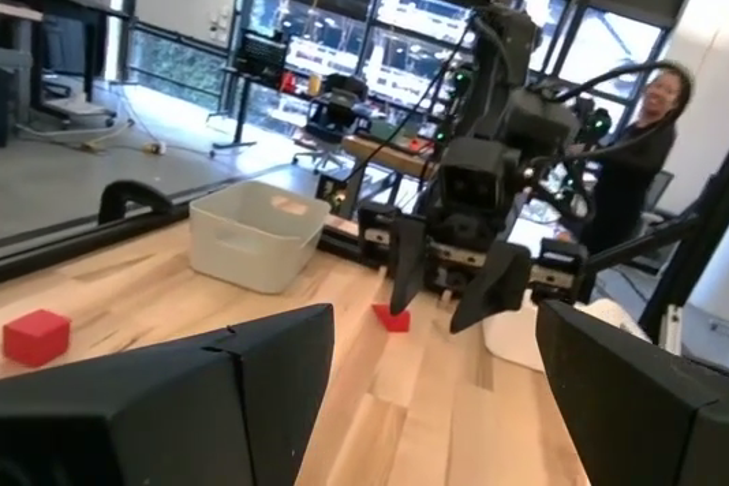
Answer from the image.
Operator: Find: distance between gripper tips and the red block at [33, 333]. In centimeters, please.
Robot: 37.2 cm
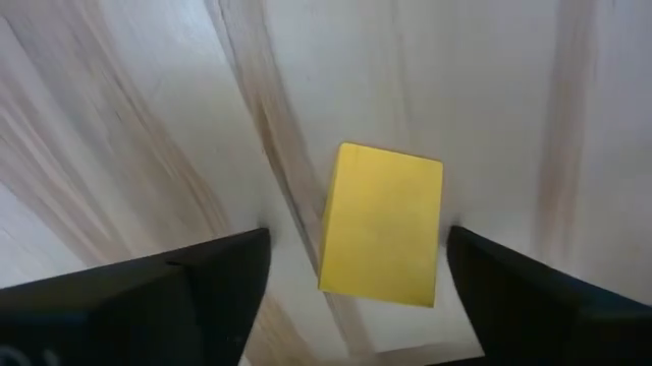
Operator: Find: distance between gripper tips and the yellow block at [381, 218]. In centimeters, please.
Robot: 2.2 cm
